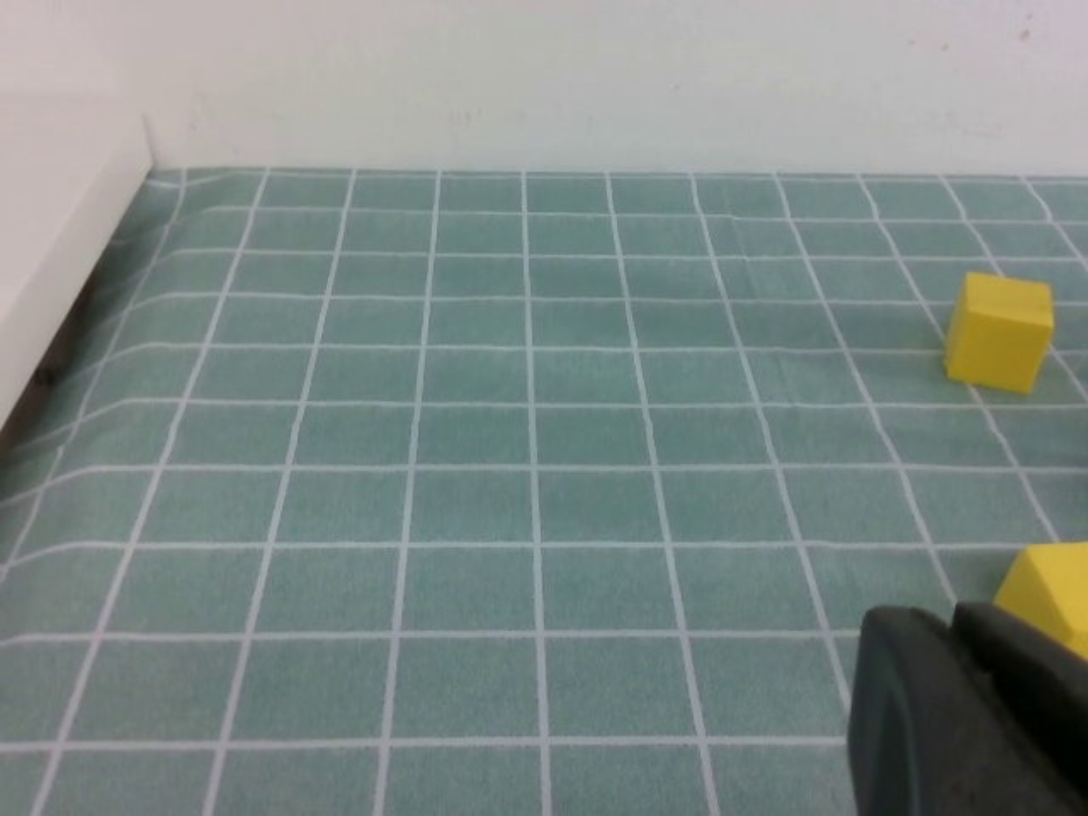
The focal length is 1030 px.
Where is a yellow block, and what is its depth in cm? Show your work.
Pixel: (1003, 318)
Edge pixels: (990, 386), (1010, 279)
Span in pixels = √((1010 - 990)² + (386 - 279)²) = 109 px
True span ≈ 4.8 cm
Distance = focal length × true span / span in pixels = 1030 × 4.8 / 109 = 45.4 cm
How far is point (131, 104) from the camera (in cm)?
58.3
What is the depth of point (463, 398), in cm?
44.6
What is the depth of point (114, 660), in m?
0.335
